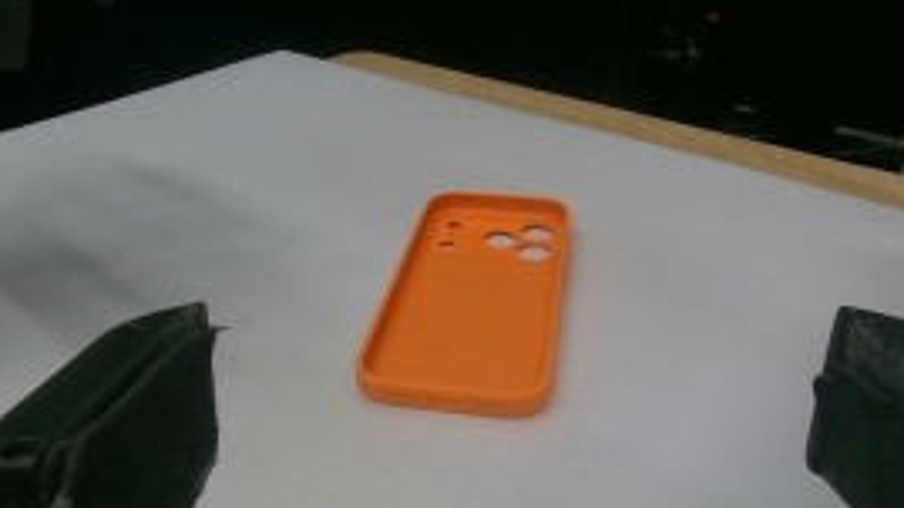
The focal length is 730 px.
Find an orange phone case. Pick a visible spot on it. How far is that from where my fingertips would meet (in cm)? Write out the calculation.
Where the fingertips would meet: at (496, 347), depth ≈ 11.2 cm
Orange phone case: at (462, 341), depth ≈ 30.3 cm
Ahead = object depth - fingertip depth = 30.3 - 11.2 = 19.1 cm
Right of the fingertips ≈ 0.1 cm
Down from the fingertips ≈ 0.9 cm
Distance = √(ahead² + right² + down²) = √(19.1² + 0.1² + 0.9²) = 19.1 cm
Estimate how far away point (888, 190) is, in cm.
45.3
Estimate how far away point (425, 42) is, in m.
1.640
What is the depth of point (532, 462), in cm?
24.8
